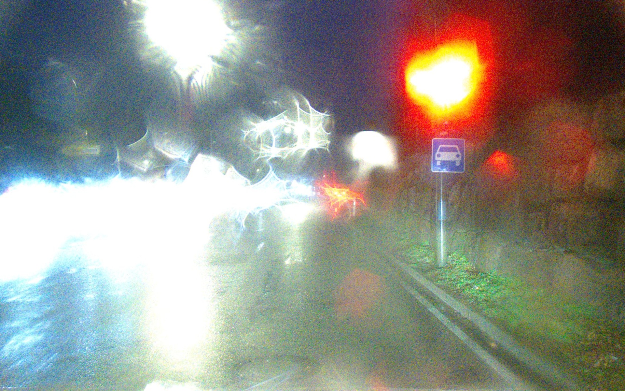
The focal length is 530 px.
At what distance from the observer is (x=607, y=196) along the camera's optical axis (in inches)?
220

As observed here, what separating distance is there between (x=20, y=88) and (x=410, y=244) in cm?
1395

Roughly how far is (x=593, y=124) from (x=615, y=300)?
6.24 feet

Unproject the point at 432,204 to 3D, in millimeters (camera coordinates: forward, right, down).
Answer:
(9784, 2136, 220)

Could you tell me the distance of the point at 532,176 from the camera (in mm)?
7294

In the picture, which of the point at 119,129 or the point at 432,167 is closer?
the point at 432,167

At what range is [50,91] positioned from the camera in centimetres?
1809

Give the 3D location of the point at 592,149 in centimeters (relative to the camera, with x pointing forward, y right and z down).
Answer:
(595, 311, -46)

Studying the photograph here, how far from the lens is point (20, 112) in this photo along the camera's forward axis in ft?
58.6

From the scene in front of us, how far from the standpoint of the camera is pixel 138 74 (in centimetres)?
1898

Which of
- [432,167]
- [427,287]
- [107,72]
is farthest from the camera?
[107,72]

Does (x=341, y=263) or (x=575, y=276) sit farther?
(x=341, y=263)

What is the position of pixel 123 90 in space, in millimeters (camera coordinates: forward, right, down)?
(18921, -6992, -3477)

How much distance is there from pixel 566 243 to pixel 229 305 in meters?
4.46

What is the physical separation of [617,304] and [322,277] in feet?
17.2

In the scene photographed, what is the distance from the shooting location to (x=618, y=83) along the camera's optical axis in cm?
1305

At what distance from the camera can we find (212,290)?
801 cm

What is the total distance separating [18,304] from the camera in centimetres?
694

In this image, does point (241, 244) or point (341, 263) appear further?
point (241, 244)

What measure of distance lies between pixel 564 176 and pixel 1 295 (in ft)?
25.7

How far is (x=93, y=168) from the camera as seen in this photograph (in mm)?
18755

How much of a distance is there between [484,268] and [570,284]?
291 centimetres

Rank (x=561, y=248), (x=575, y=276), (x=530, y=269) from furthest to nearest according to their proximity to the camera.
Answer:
(x=530, y=269) > (x=561, y=248) > (x=575, y=276)
